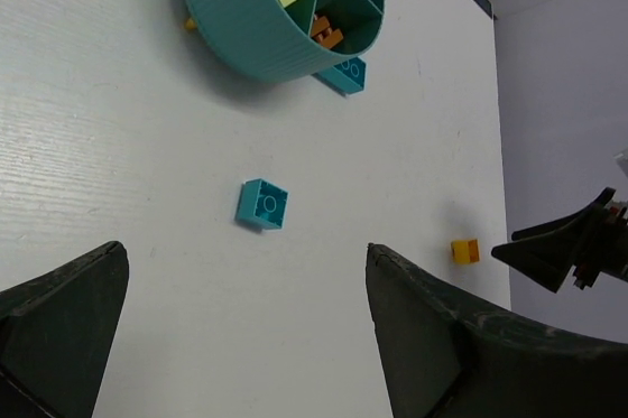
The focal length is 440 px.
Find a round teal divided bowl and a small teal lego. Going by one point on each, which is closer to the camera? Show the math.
Round teal divided bowl: at (240, 17), depth ≈ 29.0 cm
Small teal lego: at (262, 200), depth ≈ 34.7 cm
Compare the depths: 29.0 < 34.7
Answer: round teal divided bowl
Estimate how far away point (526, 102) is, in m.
0.784
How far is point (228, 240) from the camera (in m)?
0.346
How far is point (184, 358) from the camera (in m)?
0.311
